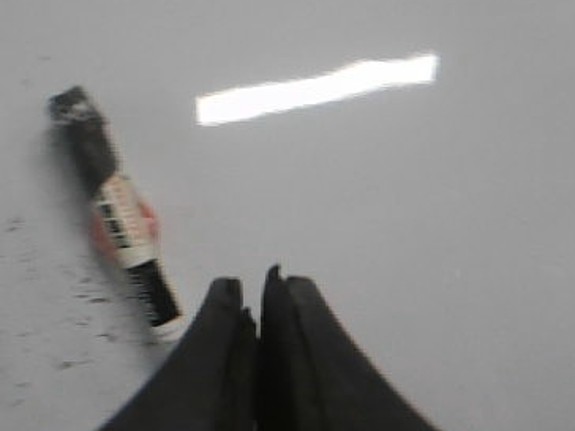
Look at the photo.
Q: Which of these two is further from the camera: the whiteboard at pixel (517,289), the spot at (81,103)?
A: the whiteboard at pixel (517,289)
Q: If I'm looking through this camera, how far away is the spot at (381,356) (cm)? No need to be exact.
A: about 38 centimetres
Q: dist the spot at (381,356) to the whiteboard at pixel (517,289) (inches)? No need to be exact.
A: about 3 inches
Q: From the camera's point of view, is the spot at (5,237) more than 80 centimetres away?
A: nope
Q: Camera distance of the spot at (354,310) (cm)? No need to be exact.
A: about 38 centimetres
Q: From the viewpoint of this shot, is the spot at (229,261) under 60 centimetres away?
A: yep
